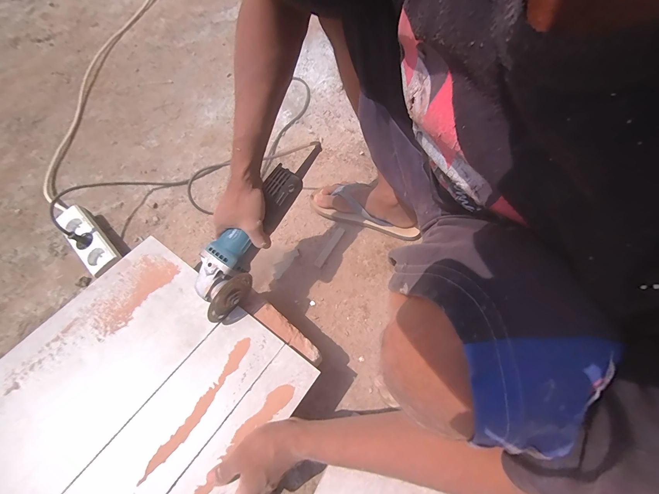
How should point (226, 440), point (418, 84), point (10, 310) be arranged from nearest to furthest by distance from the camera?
point (418, 84)
point (226, 440)
point (10, 310)

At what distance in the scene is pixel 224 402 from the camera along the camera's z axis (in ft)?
1.348

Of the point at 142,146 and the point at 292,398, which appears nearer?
the point at 292,398

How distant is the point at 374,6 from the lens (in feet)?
1.094

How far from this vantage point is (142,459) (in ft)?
1.248

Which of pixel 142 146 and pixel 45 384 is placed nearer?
pixel 45 384

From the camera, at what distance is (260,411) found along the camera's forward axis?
40.4cm

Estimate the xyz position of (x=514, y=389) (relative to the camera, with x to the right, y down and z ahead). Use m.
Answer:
(0.083, 0.064, 0.133)

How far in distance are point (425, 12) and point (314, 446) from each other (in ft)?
1.351

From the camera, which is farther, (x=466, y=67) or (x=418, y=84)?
(x=418, y=84)

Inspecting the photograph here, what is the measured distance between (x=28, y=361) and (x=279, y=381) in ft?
1.236

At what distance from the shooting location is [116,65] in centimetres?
101.5

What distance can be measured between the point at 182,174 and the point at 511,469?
816 millimetres

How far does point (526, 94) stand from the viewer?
0.451 feet

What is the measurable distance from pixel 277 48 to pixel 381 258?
1.394 ft

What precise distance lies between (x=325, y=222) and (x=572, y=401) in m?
0.582

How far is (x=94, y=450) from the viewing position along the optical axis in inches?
15.21

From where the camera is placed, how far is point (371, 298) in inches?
23.66

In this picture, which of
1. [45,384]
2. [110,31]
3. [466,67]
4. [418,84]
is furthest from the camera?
[110,31]

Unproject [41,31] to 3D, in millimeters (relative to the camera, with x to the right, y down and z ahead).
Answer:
(-1111, -834, 1140)

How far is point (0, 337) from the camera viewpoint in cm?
56.5

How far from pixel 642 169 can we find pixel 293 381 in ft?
1.366

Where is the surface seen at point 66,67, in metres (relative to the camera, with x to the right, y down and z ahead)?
(-0.906, -0.621, 1.018)
